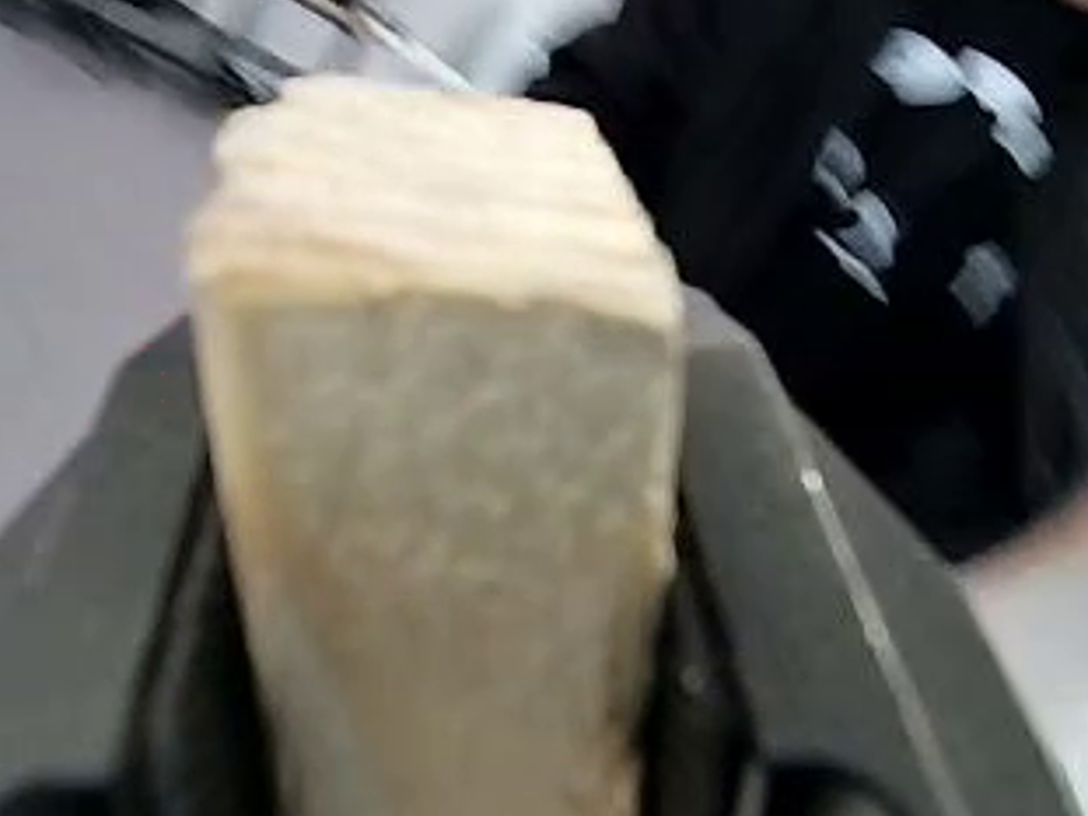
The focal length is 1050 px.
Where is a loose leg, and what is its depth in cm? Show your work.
Location: (439, 383)
Edges: (232, 560), (673, 560)
Apparent size = 673 - 232 = 441 px
Actual size ~ 2.5 cm
Depth = focal length * actual size / apparent size = 1050 * 2.5 / 441 = 6.0 cm
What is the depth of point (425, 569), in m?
0.060
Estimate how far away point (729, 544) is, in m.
0.058
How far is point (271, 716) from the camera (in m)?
0.065
